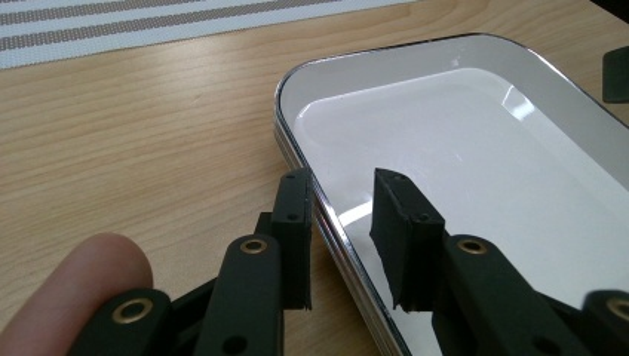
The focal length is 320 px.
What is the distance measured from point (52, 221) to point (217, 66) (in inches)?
4.24

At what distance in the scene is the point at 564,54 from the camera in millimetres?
244

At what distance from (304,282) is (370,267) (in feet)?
0.130

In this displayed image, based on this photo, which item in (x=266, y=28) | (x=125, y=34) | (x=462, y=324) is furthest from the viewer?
(x=266, y=28)

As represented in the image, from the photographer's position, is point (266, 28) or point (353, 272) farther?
point (266, 28)

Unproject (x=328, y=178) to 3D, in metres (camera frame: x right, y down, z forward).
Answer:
(0.006, 0.000, 0.129)

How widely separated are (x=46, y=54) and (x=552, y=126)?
0.896 ft

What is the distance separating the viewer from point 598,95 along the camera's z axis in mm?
219

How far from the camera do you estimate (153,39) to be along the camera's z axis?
18.3 centimetres

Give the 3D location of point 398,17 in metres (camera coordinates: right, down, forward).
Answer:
(0.062, -0.119, 0.237)

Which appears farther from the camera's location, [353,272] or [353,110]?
[353,110]

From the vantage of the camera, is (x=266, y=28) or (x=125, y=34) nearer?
(x=125, y=34)

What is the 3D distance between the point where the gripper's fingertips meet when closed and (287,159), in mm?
24

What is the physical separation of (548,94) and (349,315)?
6.33 inches

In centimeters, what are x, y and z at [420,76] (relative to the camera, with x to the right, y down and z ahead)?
(6.0, -5.8, 18.1)

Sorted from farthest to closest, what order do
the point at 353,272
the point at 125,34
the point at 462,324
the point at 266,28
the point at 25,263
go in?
the point at 266,28 → the point at 125,34 → the point at 25,263 → the point at 353,272 → the point at 462,324

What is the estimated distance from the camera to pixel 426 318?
0.100 meters

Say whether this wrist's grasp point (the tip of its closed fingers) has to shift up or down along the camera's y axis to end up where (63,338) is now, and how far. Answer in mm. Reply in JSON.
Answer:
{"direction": "down", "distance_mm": 16}

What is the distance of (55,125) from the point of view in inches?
5.58

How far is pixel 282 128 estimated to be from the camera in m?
0.106

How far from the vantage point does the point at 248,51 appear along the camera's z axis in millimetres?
189

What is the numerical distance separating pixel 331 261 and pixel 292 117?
2.55 inches

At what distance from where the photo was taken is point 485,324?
0.049m

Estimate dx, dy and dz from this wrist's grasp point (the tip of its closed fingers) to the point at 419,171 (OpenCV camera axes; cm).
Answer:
(3.8, -1.1, 3.4)

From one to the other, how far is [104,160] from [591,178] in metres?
0.235

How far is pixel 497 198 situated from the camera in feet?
0.500

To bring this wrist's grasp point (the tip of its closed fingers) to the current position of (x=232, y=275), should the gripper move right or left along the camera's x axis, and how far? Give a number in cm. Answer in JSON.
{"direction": "left", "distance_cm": 2.4}
